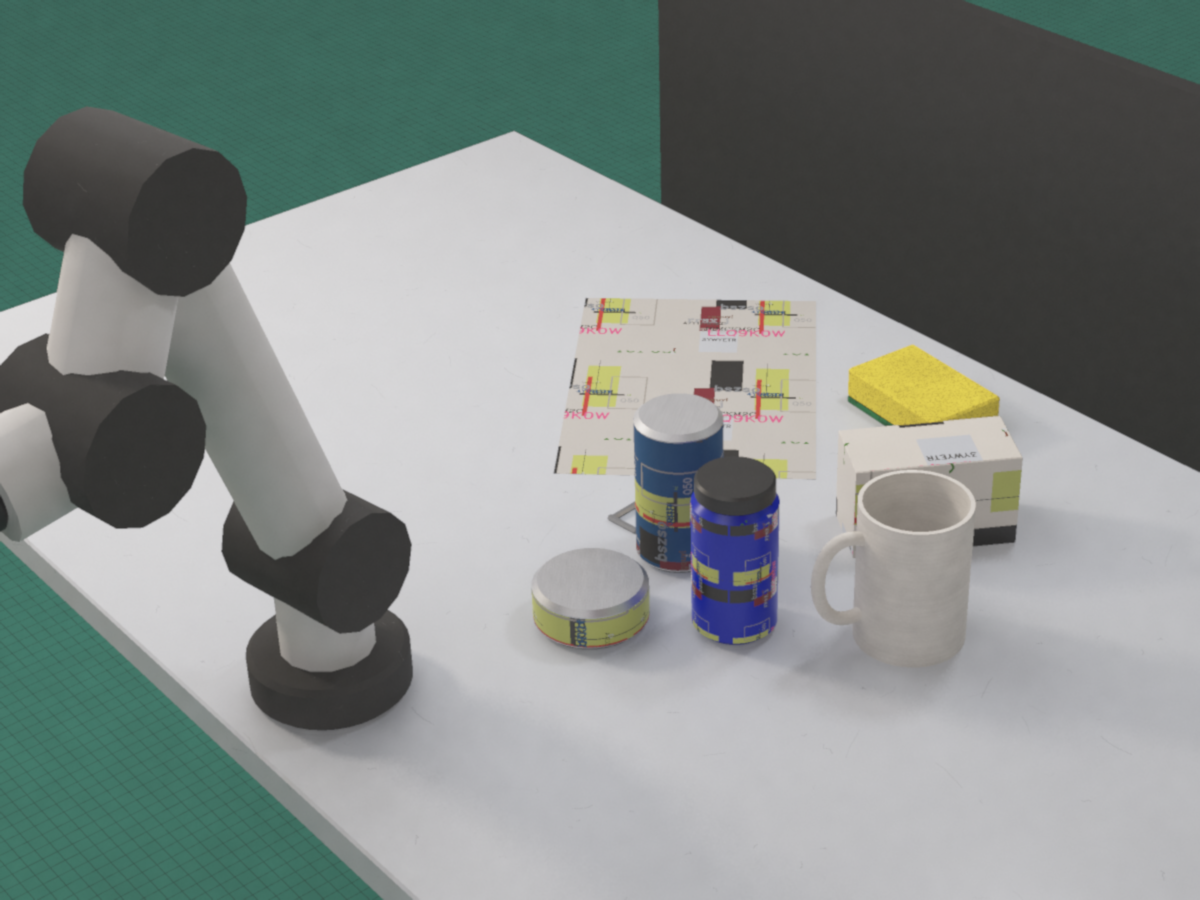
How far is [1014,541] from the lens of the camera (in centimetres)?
168.1

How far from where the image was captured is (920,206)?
7.265 feet

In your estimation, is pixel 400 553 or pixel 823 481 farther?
pixel 823 481

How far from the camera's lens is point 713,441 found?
1.608 m

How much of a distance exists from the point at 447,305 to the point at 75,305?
31.52 inches

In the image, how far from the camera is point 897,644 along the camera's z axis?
1.549 metres

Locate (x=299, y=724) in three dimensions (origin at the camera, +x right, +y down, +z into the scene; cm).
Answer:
(-20.5, 18.7, 151.1)

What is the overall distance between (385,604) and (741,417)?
454 mm

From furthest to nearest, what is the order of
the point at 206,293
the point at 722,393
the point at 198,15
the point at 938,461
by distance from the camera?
the point at 198,15 > the point at 722,393 > the point at 938,461 > the point at 206,293

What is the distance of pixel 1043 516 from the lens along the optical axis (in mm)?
1712

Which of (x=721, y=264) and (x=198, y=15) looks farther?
(x=198, y=15)

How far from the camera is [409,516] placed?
173.5cm

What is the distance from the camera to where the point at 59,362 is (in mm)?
1245

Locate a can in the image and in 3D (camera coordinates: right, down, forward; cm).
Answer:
(670,473), at (5.1, 1.7, 161.0)

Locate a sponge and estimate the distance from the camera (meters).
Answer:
(916, 390), 1.812 meters

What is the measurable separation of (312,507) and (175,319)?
0.186 m

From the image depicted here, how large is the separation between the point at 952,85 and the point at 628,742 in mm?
886

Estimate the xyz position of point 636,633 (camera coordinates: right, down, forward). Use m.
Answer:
(0.026, 0.131, 1.591)

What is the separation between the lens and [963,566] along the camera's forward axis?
1529mm
